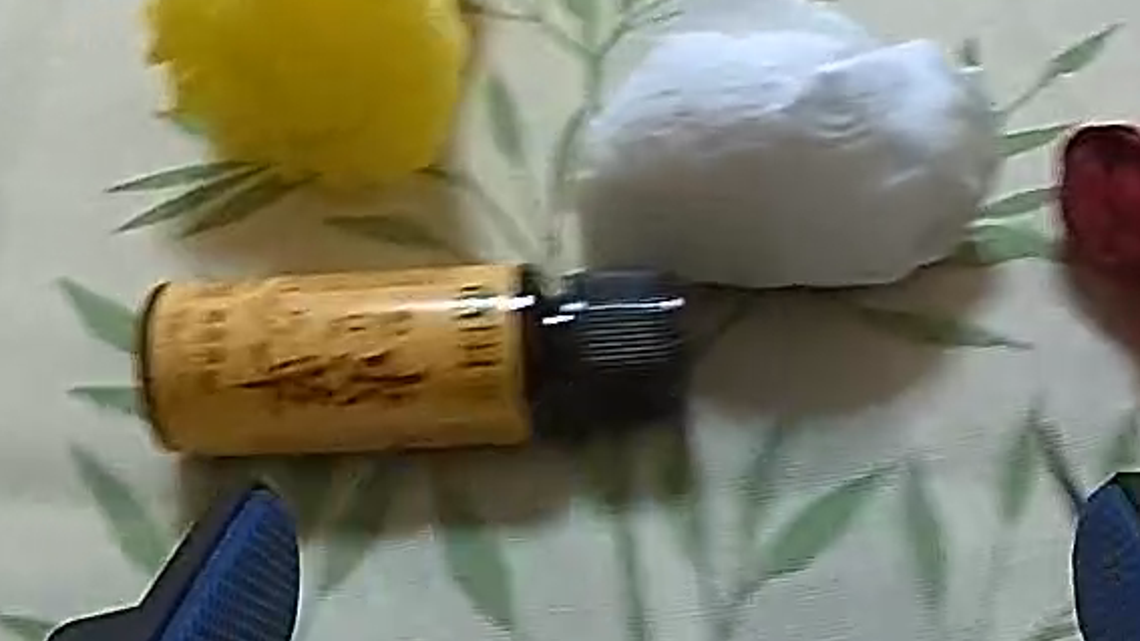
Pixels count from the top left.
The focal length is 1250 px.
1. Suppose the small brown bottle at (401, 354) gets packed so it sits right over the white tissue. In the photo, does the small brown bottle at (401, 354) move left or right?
Right
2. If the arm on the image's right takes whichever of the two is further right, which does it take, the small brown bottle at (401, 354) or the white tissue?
The white tissue
